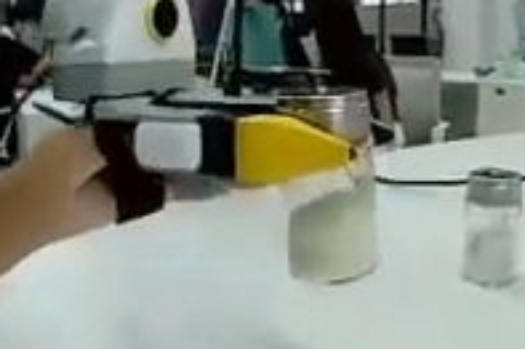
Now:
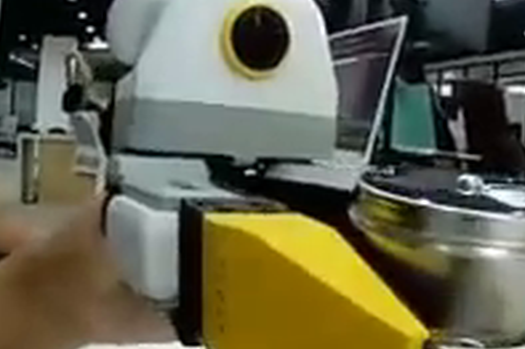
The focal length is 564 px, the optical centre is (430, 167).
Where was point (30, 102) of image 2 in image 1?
out of view
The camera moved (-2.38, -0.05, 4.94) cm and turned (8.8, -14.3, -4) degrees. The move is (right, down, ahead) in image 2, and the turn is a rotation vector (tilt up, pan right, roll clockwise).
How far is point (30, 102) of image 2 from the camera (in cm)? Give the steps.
In image 1: out of view, so can't triangulate
Depth ≈ 509.9 cm
